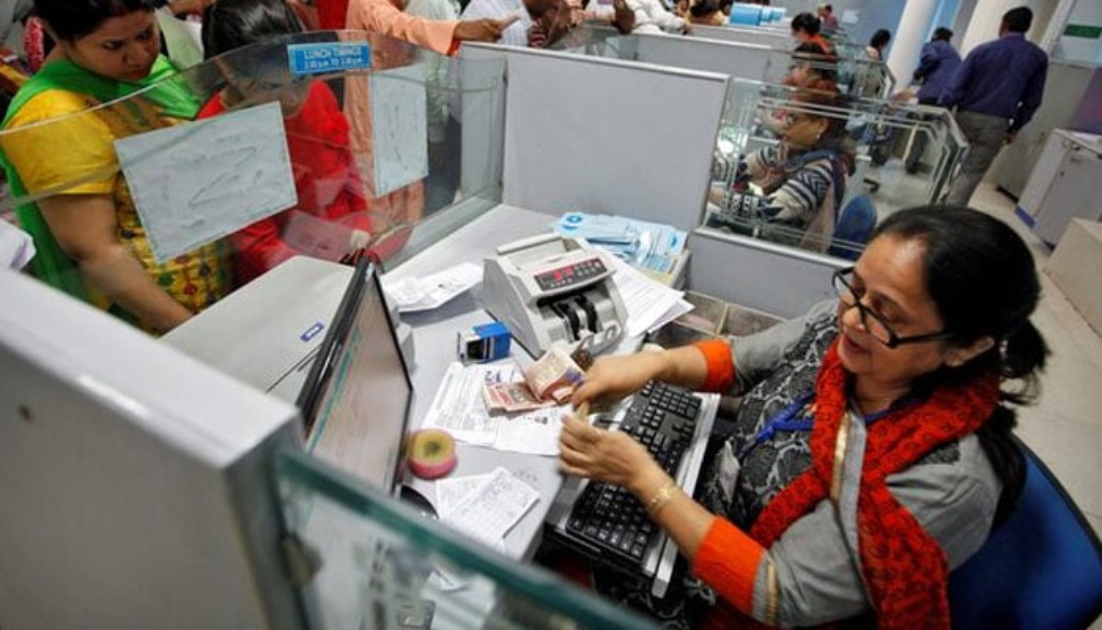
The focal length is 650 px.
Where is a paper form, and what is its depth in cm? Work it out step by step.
Position in the image: (479, 421)
Endpoints: (436, 391), (558, 438)
Span in the image = √((558 - 436)² + (438 - 391)²) = 131 px
Actual span ≈ 25.4 cm
Distance = focal length × actual span / span in the image = 650 × 25.4 / 131 = 126.0 cm
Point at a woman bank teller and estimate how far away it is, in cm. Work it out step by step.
Position in the image: (844, 433)
Endpoints: (632, 604), (1033, 273)
Span in the image = √((1033 - 632)² + (604 - 273)²) = 520 px
Actual span ≈ 81.6 cm
Distance = focal length × actual span / span in the image = 650 × 81.6 / 520 = 102.0 cm
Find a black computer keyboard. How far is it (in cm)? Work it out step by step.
Position in the image: (616, 501)
Endpoints: (600, 552), (677, 388)
Span in the image = √((677 - 600)² + (552 - 388)²) = 181 px
Actual span ≈ 33.5 cm
Distance = focal length × actual span / span in the image = 650 × 33.5 / 181 = 120.3 cm
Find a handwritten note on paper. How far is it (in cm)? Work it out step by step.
Position in the image: (207, 178)
Endpoints: (137, 203), (285, 147)
Span in the image = √((285 - 137)² + (203 - 147)²) = 158 px
Actual span ≈ 29.3 cm
Distance = focal length × actual span / span in the image = 650 × 29.3 / 158 = 120.5 cm
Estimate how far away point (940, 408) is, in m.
0.994
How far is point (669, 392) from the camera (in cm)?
146.1
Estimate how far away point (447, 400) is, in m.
1.312
